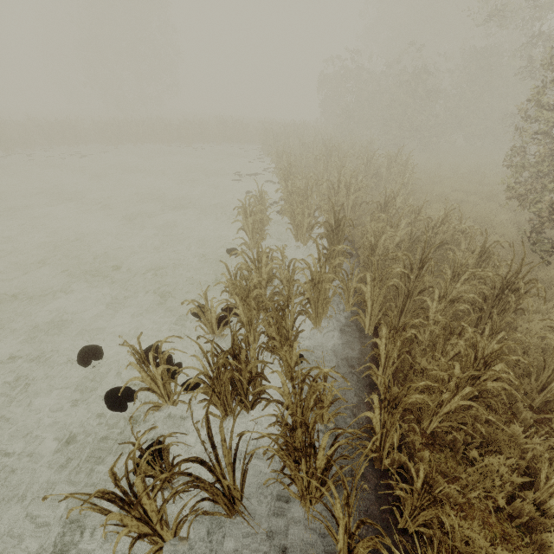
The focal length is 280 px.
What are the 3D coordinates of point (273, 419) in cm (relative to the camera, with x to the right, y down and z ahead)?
(-6, 216, 421)

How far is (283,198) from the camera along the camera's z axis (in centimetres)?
977

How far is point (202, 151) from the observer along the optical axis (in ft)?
71.2

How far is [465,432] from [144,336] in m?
5.94

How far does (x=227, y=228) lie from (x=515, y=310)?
8709 millimetres

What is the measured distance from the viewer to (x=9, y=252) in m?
8.99

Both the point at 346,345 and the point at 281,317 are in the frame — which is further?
the point at 346,345

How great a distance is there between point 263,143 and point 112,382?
18.0 metres

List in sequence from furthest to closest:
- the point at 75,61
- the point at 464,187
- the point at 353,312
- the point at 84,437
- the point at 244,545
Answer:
the point at 75,61
the point at 464,187
the point at 353,312
the point at 84,437
the point at 244,545

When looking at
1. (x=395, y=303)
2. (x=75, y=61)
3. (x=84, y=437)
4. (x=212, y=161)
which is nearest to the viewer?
(x=84, y=437)

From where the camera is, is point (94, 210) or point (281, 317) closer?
point (281, 317)

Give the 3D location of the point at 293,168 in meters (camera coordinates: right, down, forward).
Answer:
(0.69, -4.45, 11.35)

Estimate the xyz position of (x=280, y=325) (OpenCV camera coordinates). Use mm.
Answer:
(51, 819, 4641)

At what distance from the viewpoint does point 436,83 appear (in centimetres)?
1691

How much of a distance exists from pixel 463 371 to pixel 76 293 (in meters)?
8.54

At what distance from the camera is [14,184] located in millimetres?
14531

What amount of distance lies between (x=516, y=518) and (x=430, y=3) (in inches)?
1361

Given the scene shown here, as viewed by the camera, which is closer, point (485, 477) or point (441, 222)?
point (485, 477)

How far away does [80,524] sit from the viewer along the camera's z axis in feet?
11.0

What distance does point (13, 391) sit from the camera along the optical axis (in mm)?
4918

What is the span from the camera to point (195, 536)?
124 inches
